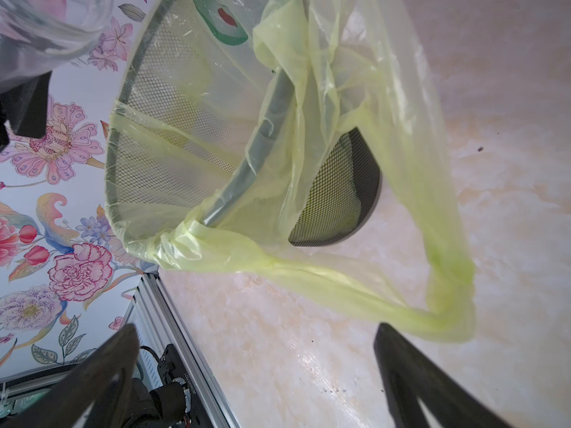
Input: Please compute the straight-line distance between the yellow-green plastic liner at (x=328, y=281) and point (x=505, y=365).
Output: 24.0 centimetres
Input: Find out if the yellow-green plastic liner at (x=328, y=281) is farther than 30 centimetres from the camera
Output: no
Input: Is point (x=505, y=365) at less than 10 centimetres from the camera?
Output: no
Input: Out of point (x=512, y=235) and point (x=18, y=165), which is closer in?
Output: point (x=512, y=235)
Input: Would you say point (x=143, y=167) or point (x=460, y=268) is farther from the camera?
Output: point (x=143, y=167)
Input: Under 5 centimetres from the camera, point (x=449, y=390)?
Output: no
